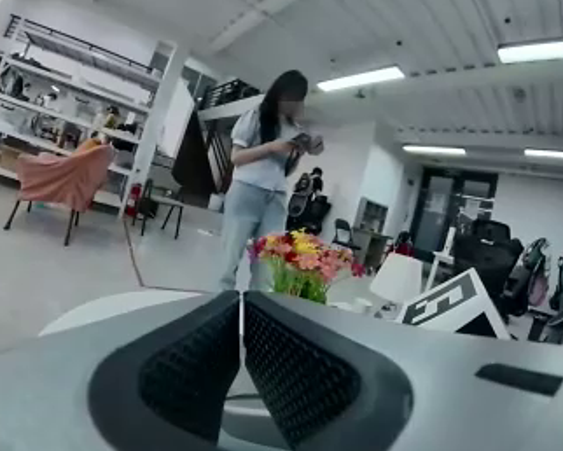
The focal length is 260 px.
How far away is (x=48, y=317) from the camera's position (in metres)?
1.011

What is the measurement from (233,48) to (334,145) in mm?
2794

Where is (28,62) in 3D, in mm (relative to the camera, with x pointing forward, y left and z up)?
(1832, 2938, 1776)

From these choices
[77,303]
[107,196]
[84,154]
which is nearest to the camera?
[77,303]

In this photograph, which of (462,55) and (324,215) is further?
(324,215)

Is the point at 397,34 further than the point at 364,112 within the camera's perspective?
No

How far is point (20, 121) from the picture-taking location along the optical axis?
2021mm

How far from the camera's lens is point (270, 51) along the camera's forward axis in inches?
131.22

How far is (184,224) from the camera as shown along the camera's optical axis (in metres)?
3.923

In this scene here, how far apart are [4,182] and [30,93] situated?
1208 millimetres

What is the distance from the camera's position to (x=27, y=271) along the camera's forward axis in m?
1.191

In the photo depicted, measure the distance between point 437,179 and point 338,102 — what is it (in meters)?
2.846

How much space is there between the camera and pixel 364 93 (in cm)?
352.5

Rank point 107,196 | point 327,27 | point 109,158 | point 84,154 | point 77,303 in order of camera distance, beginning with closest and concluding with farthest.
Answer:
point 77,303
point 84,154
point 109,158
point 327,27
point 107,196

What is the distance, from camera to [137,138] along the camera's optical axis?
293.7cm

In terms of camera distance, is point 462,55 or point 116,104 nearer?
point 462,55

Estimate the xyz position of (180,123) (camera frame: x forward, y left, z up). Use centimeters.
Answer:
(563.7, 238.8, 240.1)

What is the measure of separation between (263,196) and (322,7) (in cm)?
224.0

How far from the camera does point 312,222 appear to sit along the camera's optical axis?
17.529 feet

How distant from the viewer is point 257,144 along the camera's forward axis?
1.473 m

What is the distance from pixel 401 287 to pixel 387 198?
454.6 centimetres

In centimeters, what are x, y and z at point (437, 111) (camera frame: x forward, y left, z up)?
(380.8, -262.5, 174.2)

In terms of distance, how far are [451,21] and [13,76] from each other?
4.913 metres
